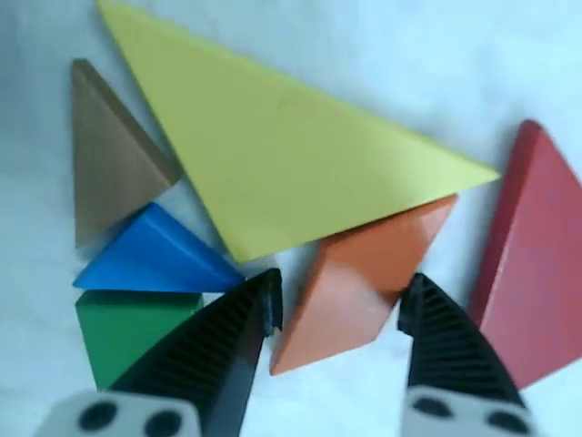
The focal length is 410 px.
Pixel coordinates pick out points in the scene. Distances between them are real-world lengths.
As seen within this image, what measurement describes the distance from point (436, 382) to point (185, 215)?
0.074 metres

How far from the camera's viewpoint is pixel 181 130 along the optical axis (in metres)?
0.097

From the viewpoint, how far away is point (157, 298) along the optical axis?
0.121 metres

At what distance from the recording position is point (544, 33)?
0.091 metres

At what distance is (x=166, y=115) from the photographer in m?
0.096

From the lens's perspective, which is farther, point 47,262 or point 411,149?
point 47,262

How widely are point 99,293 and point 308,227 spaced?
68 millimetres

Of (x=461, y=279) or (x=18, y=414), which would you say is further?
(x=18, y=414)

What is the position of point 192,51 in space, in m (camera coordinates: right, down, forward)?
(-0.020, -0.035, 0.090)

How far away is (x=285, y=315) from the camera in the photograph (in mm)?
129

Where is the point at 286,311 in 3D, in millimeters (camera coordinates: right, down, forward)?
(0, 31, 129)

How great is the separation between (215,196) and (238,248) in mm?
16

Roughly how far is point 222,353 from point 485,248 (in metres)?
0.076

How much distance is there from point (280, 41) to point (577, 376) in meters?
0.146

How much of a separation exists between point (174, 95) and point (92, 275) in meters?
0.058

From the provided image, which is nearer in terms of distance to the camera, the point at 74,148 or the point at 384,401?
the point at 74,148

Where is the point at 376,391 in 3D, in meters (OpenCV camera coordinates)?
(0.031, 0.061, 0.141)

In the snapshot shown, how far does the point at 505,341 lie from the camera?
11.9cm

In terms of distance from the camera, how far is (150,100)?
94 mm

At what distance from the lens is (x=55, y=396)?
0.153 metres

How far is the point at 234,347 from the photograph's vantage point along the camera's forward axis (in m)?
0.094
